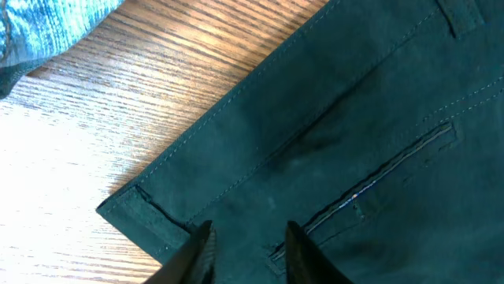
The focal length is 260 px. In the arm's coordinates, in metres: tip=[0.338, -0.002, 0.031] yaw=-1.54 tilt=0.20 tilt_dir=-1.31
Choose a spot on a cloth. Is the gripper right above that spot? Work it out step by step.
Cloth: at (347, 145)
Going straight down, the gripper lands at: (234, 174)
Error right in the picture ≈ 0.063 m
Error up in the picture ≈ 0.011 m
Picture right, in the arm's axes = (cos(yaw), sin(yaw)) = (cos(-1.54), sin(-1.54)) = (0.031, -1.000)
Picture up, in the arm's axes = (-sin(yaw), cos(yaw)) = (1.000, 0.031)
Move = error right × picture right + error up × picture up = 0.063 × (0.031, -1.000) + 0.011 × (1.000, 0.031) = (0.013, -0.063) m
Target = tip + move = (0.338, -0.002) + (0.013, -0.063) = (0.351, -0.065) m
Distance to move = √(0.013² + (-0.063)²) = 0.064 m
Lined up (within 0.02 m)? 0.064 ≥ 0.02, so no
